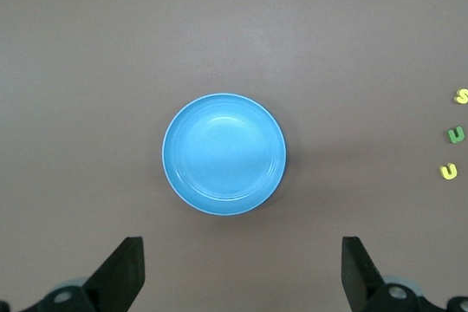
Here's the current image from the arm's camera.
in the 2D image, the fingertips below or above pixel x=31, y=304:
Above.
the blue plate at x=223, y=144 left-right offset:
60 millimeters to the left.
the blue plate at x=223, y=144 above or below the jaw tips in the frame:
Above.
